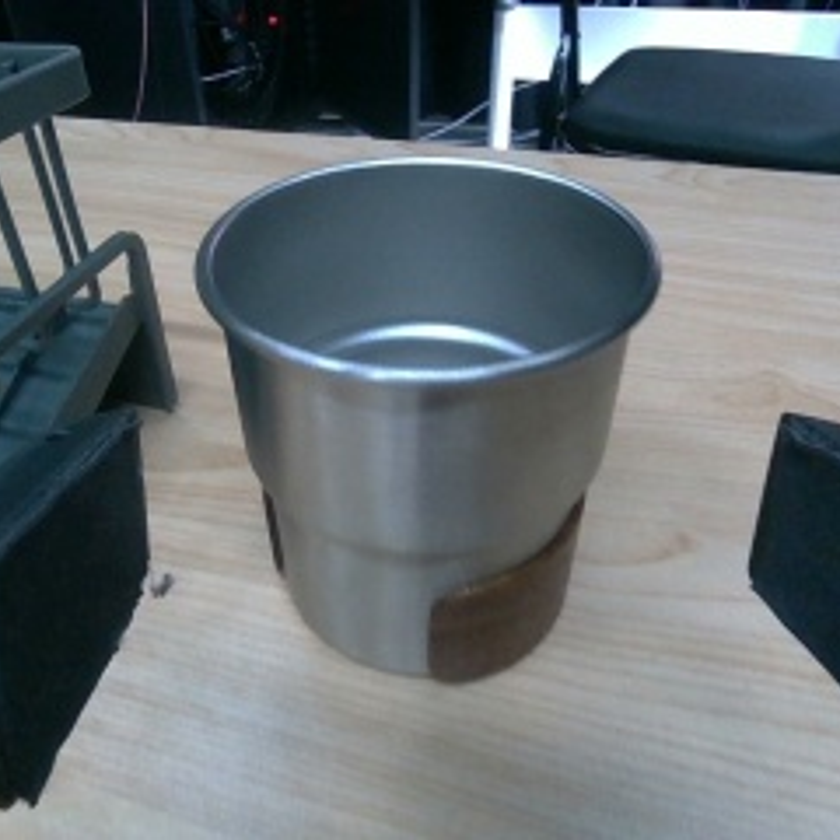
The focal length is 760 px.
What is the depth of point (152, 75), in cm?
142.4
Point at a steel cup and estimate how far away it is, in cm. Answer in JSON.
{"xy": [428, 411], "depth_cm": 10.6}
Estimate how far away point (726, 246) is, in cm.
30.2
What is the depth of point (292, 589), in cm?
16.9
